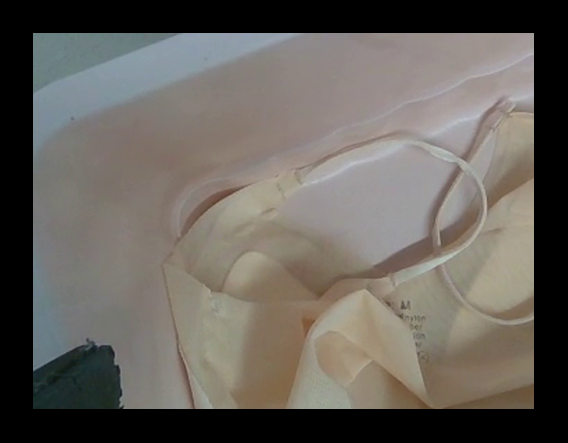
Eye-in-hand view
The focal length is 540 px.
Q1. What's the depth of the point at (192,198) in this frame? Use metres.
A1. 0.249 meters.

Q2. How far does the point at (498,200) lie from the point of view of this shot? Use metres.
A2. 0.263 meters.

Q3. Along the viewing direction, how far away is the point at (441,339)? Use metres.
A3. 0.257 meters.

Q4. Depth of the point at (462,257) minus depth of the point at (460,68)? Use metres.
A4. 0.045 meters.

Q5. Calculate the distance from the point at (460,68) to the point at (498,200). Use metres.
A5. 0.079 meters.

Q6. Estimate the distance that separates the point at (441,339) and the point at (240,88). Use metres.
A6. 0.163 meters.

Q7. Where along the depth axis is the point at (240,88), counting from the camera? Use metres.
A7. 0.158 meters.

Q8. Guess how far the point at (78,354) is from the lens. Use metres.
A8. 0.093 meters.

